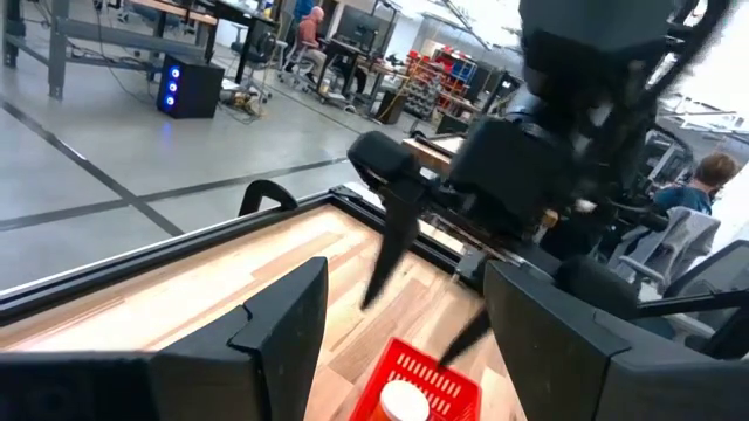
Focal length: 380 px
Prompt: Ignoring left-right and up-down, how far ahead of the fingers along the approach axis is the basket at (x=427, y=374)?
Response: 24.0 centimeters

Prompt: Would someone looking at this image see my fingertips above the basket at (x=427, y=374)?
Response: yes

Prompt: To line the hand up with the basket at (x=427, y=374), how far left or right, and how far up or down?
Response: 4.6 centimeters to the right and 25.9 centimeters down

